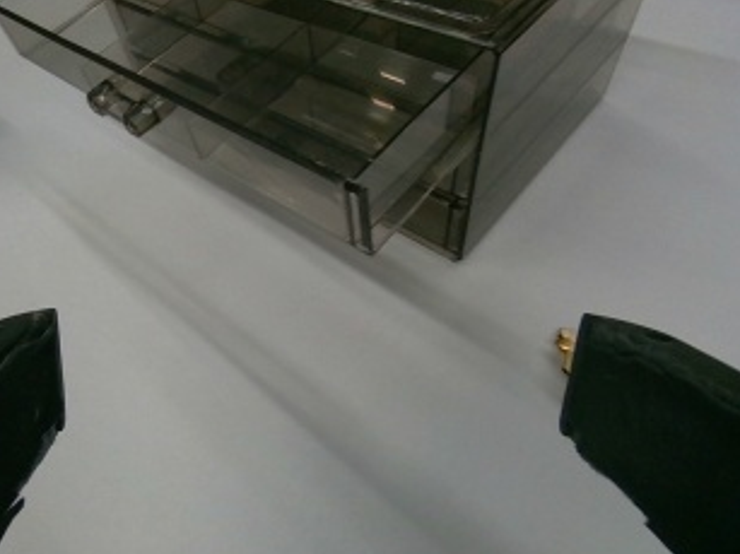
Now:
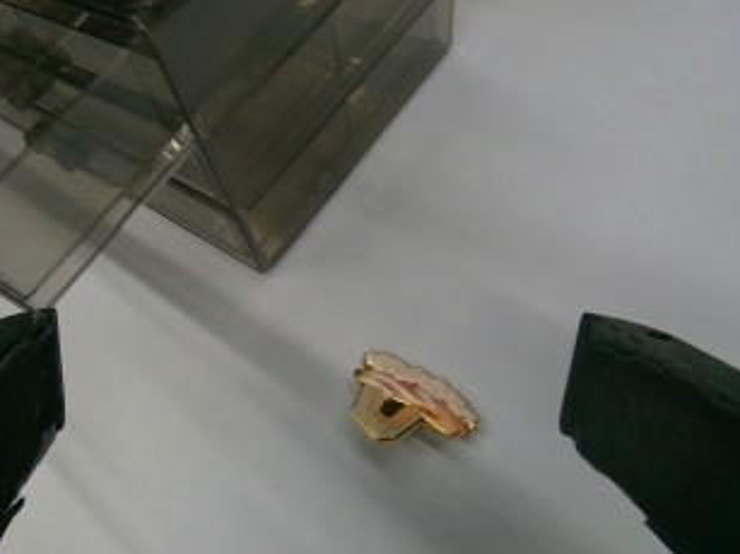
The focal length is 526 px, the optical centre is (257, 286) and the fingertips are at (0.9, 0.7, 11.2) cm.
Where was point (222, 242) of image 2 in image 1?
[424, 234]
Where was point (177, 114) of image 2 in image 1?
[463, 119]
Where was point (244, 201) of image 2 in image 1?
[477, 196]
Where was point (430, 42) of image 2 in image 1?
[592, 93]
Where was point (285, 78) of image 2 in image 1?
[527, 107]
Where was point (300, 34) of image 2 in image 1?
[540, 77]
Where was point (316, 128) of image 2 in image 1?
[525, 148]
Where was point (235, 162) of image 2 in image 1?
[484, 163]
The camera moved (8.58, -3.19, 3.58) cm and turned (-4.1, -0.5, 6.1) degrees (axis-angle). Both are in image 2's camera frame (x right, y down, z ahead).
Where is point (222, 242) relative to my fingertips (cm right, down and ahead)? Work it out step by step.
Same point in image 1: (424, 234)
Lens distortion: small
With the camera's turn undone = (424, 234) rotated by (4.1, 0.5, -6.1) degrees = (422, 177)
Shift in x = 422 − 222 = 200 px
Pixels from centre = 422 − 257 = 165 px
Depth = (focal length × move right − pixels from centre × move ahead) ÷ shift = (526 × 8.58 − 165 × 3.58) ÷ 200 = (4513.08 − 590.7) ÷ 200 = 3922.38 ÷ 200 = 19.6 cm
Right of the camera = (x − centre x) × depth ÷ focal length = (222 − 257) × 19.6 ÷ 526 = -1.3 cm
Down from the camera = (y − centre y) × depth ÷ focal length = (242 − 286) × 19.6 ÷ 526 = -1.6 cm
Offset = (right, down, depth) − fingertips = (-1.3, -1.6, 19.6) − (0.9, 0.7, 11.2) = (-2.2, -2.3, 8.4) cm
Is that point where the fingertips would close? no
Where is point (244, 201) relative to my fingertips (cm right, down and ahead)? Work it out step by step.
Same point in image 1: (477, 196)
Lens distortion: small
With the camera's turn undone = (477, 196) rotated by (4.1, 0.5, -6.1) degrees = (473, 133)
Shift in x = 473 − 244 = 229 px
Pixels from centre = 473 − 257 = 216 px
Depth = (focal length × move right − pixels from centre × move ahead) ÷ shift = (526 × 8.58 − 216 × 3.58) ÷ 229 = (4513.08 − 773.28) ÷ 229 = 3739.8 ÷ 229 = 16.3 cm
Right of the camera = (x − centre x) × depth ÷ focal length = (244 − 257) × 16.3 ÷ 526 = -0.4 cm
Down from the camera = (y − centre y) × depth ÷ focal length = (201 − 286) × 16.3 ÷ 526 = -2.6 cm
Offset = (right, down, depth) − fingertips = (-0.4, -2.6, 16.3) − (0.9, 0.7, 11.2) = (-1.3, -3.3, 5.1) cm
Is that point where the fingertips would close? no
